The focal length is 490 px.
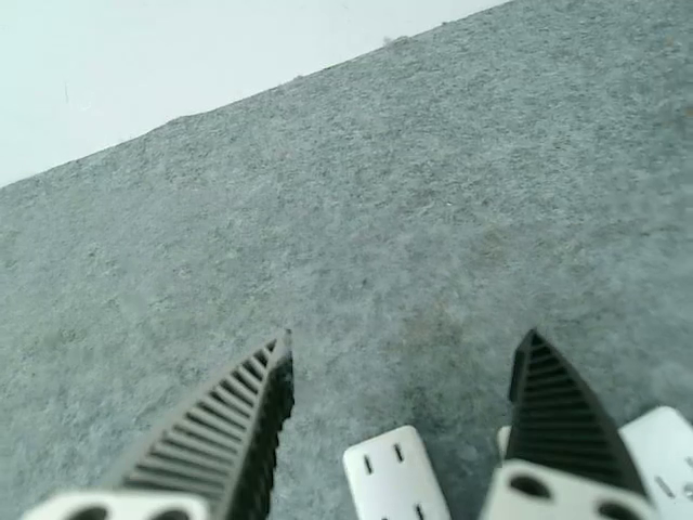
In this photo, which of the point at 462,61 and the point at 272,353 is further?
the point at 462,61

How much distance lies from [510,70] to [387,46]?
10.1 cm

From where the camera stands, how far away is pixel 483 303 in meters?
0.22

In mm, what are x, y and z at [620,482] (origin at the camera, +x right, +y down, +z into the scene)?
(42, 34, 75)

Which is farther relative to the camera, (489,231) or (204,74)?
(204,74)

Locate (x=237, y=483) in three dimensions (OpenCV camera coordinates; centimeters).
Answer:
(-1.7, 3.6, 8.0)

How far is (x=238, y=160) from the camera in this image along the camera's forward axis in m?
0.32

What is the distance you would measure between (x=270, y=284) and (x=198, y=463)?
0.565ft

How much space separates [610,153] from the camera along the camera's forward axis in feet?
0.85

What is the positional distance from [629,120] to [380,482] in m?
0.23

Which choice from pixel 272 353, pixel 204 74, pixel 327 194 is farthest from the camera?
pixel 204 74

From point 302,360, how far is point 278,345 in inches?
4.29

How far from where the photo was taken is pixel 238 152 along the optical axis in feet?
1.07

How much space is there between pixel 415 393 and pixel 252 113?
24.0 cm

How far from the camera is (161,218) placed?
11.87 inches

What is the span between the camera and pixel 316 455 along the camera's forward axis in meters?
0.20

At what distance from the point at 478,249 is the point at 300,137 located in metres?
0.15

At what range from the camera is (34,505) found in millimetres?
210

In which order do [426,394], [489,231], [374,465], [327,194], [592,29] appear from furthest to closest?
[592,29]
[327,194]
[489,231]
[426,394]
[374,465]

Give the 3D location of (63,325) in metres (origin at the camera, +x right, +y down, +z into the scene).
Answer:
(-0.154, 0.034, 0.268)

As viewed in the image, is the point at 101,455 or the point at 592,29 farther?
the point at 592,29

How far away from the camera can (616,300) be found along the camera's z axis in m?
0.21

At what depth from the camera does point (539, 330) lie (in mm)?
208
